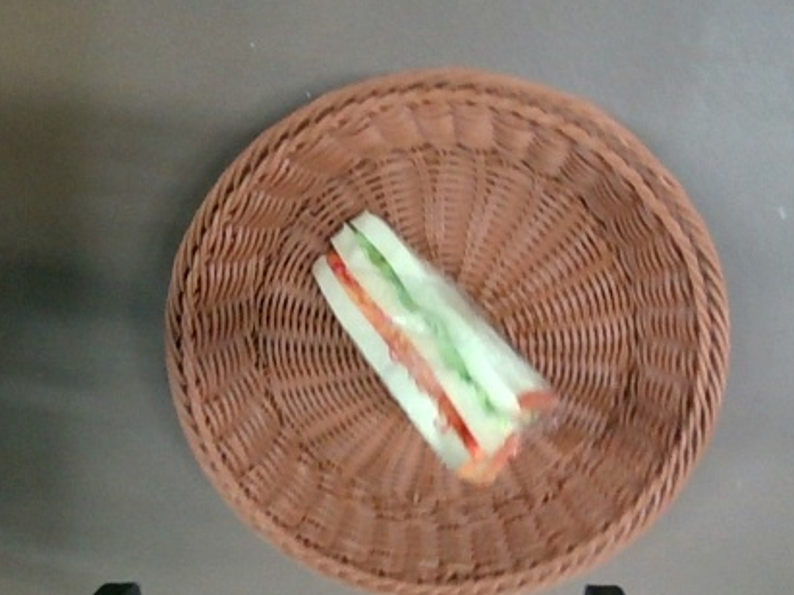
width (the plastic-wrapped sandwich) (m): 0.06
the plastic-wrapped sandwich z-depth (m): 0.33
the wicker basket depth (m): 0.40
